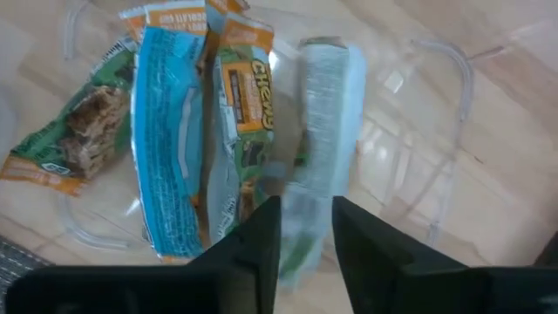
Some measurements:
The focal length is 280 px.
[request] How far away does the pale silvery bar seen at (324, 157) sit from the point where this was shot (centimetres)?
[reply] Approx. 14.5cm
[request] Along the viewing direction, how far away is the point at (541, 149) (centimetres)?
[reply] Approx. 17.9cm
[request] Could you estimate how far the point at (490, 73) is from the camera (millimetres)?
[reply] Approx. 170mm
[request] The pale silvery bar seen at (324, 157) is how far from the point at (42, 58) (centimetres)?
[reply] Approx. 16.2cm
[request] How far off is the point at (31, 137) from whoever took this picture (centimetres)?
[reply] Approx. 12.8cm
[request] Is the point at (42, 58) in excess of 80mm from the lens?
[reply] Yes
